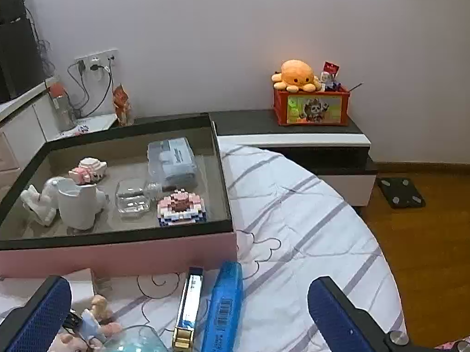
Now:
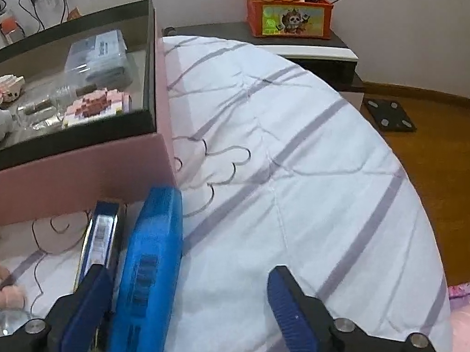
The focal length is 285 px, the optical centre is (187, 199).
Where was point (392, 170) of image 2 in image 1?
[370, 251]
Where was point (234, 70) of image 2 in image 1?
[270, 182]
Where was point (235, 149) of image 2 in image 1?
[272, 239]
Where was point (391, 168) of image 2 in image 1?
[370, 249]
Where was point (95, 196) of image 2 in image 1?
[186, 265]
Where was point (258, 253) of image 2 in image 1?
[285, 300]
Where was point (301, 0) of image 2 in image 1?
[322, 89]
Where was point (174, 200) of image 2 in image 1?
[238, 269]
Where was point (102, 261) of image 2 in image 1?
[197, 301]
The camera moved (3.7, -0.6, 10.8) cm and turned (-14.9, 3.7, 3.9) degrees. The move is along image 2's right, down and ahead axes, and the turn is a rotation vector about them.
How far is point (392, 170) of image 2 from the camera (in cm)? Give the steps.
Match in image 1: (370, 251)
Lens distortion: too large to triangulate
Depth by eye ≈ 15.0 cm
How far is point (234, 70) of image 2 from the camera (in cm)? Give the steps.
Match in image 1: (270, 182)
Lens distortion: too large to triangulate
Depth by eye ≈ 22.9 cm
